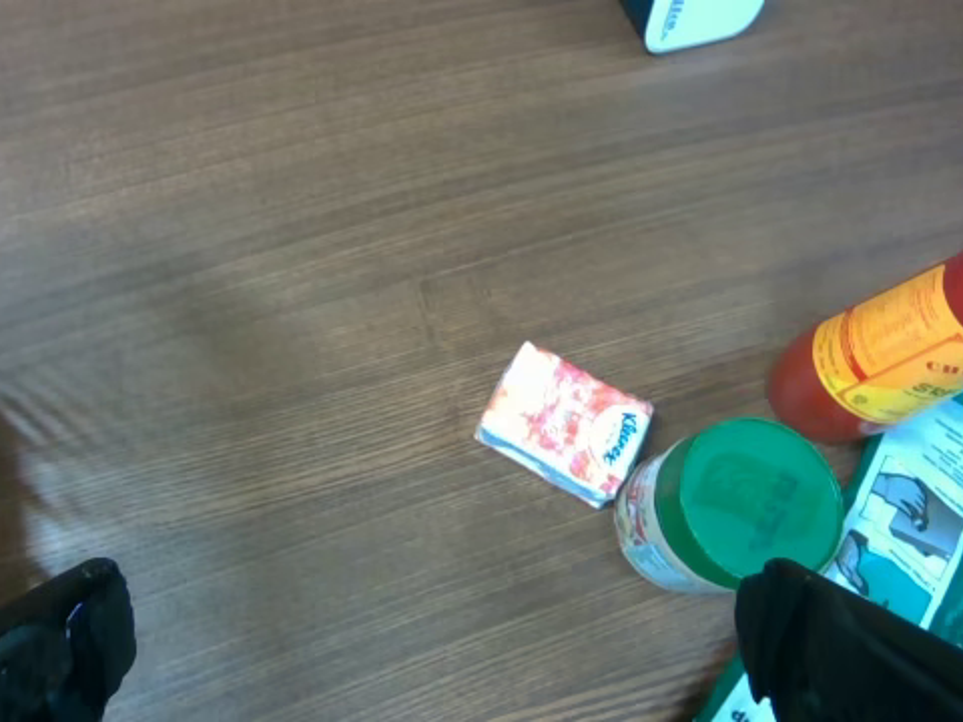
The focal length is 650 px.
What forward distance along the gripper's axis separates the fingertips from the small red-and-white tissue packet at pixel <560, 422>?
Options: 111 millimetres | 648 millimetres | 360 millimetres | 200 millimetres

200 millimetres

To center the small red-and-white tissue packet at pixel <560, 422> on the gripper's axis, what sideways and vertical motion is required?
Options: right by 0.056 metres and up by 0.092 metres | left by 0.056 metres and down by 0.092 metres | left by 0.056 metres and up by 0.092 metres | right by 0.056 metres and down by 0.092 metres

right by 0.056 metres and down by 0.092 metres

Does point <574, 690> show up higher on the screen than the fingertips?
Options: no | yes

no

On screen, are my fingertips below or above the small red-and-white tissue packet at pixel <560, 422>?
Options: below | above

below

